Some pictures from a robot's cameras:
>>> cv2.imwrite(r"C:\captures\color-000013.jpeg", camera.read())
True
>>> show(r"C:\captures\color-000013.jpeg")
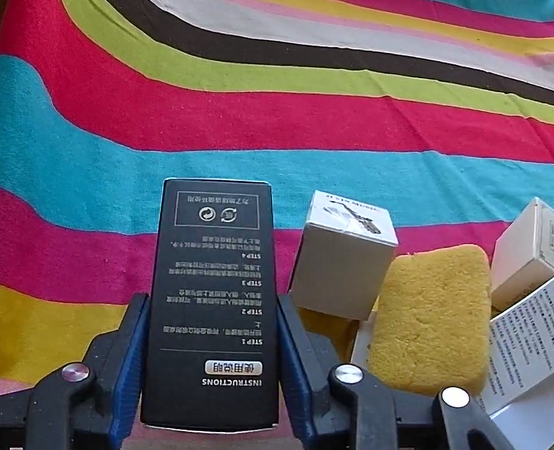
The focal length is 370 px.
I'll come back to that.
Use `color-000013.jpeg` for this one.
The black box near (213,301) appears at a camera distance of 103 mm.
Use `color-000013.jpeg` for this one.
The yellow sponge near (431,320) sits 129 mm from the camera.
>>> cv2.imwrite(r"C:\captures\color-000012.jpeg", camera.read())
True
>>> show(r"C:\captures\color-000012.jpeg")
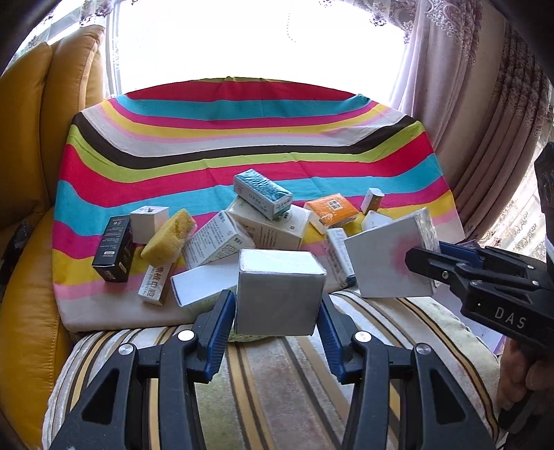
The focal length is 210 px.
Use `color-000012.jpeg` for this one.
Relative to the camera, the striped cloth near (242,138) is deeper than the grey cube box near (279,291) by 396 mm.
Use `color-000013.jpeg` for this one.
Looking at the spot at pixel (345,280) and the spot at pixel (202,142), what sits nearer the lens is the spot at pixel (345,280).
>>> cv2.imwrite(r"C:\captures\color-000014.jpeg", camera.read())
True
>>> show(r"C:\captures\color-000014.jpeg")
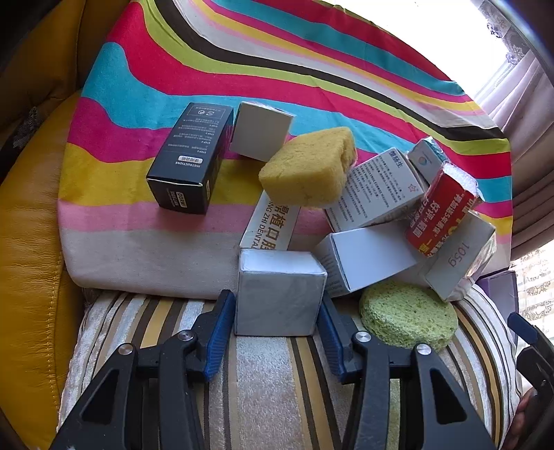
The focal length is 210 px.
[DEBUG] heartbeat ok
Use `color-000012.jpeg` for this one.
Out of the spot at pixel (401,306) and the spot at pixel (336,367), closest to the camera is the spot at pixel (336,367).
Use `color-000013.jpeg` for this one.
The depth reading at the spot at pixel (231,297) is 105 mm.
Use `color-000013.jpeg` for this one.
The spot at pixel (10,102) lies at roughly 133 mm from the camera.
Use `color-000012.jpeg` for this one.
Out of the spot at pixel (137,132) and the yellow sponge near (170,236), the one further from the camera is the spot at pixel (137,132).
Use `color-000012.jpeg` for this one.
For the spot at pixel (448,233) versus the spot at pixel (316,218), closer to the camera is the spot at pixel (316,218).
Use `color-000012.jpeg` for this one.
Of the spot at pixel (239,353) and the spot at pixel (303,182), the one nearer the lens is the spot at pixel (239,353).
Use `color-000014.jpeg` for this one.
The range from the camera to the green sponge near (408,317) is 107 mm.
